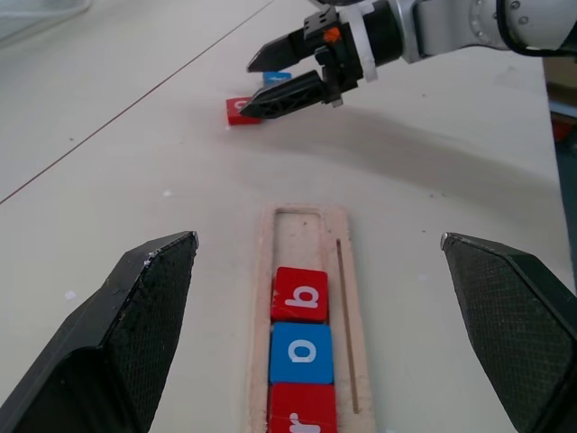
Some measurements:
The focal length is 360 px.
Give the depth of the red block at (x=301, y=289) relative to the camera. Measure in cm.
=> roughly 20.9 centimeters
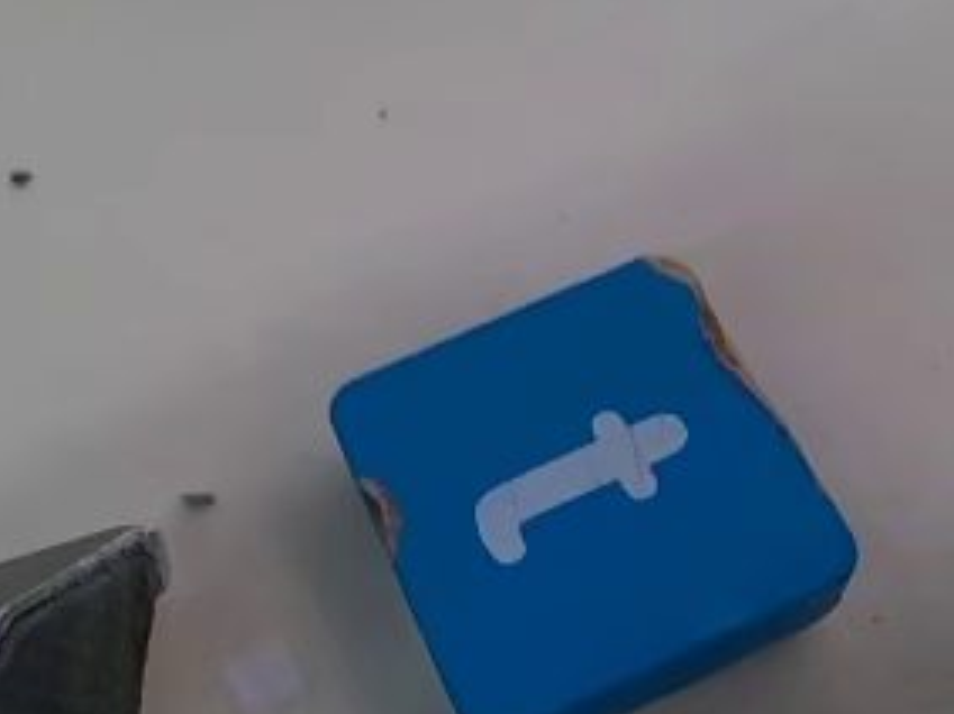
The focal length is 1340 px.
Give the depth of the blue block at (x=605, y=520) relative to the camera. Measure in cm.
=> roughly 9.8 centimeters
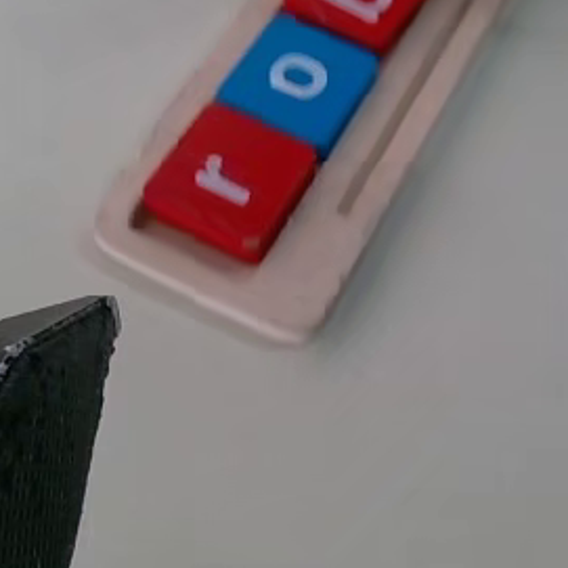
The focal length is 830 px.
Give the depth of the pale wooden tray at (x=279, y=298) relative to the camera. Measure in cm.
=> roughly 18.1 centimeters
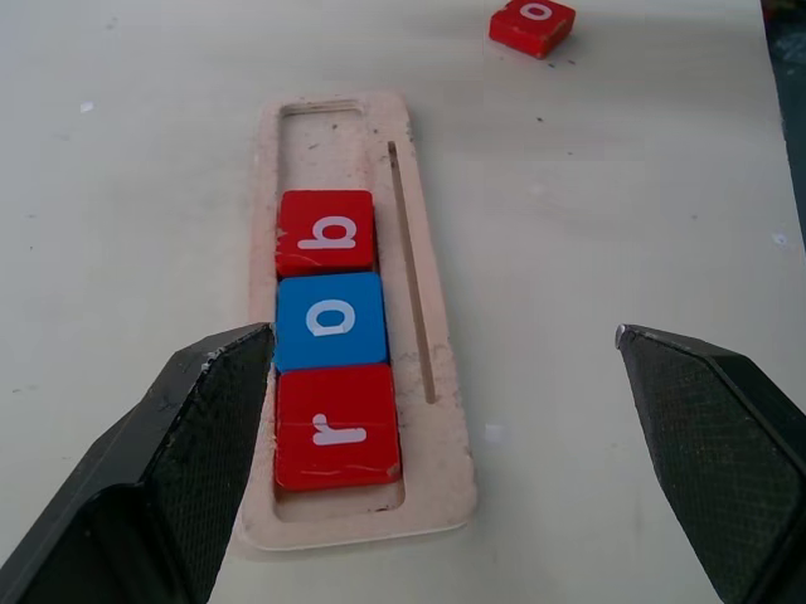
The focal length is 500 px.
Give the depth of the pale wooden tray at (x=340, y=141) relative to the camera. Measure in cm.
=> roughly 20.1 centimeters
